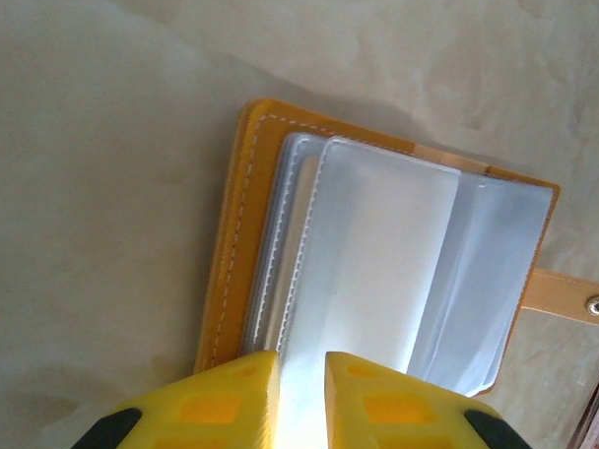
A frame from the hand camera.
How far away from the viewer does the spot at pixel 409,229 sit (inches)? Round it.
5in.
What is the distance between the spot at pixel 334,74 and the spot at pixel 409,229, measured point to point (inches)? Round it.
2in.
How far away from the viewer does the spot at pixel 194,76 sit (inches)? Round it.
3in.
depth from camera for the spot at pixel 504,264
Measure in inches. Round it.
6in.
What distance is the spot at pixel 338,9 from the camera at (inches)? Round it.
4in.
Give the depth of the spot at pixel 282,226 relative to the camera. Measure in inches. Round it.
3in.
